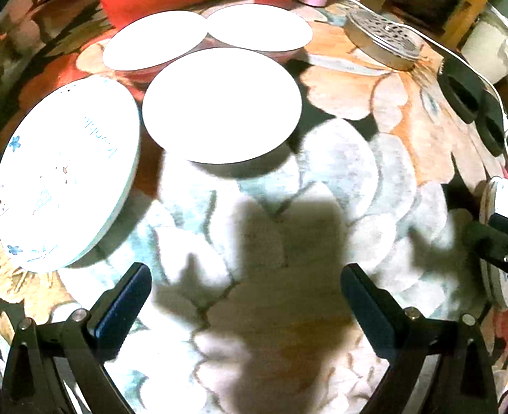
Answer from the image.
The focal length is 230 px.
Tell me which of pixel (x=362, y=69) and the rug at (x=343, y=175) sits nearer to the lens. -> rug at (x=343, y=175)
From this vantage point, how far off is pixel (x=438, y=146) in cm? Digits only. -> 22.6
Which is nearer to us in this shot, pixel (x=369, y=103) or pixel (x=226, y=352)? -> pixel (x=226, y=352)
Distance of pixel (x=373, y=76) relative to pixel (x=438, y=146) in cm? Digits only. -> 13.0
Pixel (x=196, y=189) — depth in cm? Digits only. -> 18.1
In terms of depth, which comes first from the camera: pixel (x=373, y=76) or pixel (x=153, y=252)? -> pixel (x=153, y=252)
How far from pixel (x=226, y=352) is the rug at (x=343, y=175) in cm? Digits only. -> 17.7
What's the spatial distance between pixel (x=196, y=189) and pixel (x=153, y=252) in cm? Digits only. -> 6.1
